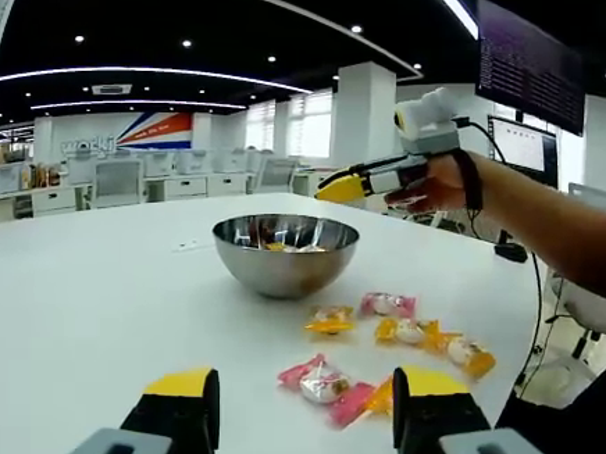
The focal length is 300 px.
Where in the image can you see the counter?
[49,325]

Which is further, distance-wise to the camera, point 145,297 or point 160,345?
point 145,297

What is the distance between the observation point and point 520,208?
284 millimetres

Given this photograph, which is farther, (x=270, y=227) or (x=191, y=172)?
(x=191, y=172)

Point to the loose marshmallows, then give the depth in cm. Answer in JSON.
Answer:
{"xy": [325, 382], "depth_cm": 21.3}

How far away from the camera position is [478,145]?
4064mm

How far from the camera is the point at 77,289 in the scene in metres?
0.339

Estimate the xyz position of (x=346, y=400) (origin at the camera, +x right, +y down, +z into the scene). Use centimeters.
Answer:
(3.4, 13.7, 20.2)

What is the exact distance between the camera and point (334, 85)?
5.411m

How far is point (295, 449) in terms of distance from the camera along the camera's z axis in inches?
6.39

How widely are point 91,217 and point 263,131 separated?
232.69 inches

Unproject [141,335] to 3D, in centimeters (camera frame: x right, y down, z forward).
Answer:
(-18.0, 11.9, 27.3)

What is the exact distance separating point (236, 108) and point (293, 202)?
605.3 cm

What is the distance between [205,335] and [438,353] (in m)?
0.255

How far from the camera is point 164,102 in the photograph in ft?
20.618

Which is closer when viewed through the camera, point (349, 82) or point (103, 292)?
point (103, 292)

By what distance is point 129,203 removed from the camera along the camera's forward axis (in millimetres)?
2085

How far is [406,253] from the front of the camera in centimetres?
61.2

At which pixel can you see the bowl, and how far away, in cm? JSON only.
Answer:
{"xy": [282, 253], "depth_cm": 30.6}

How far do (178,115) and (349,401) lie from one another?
737.2 centimetres
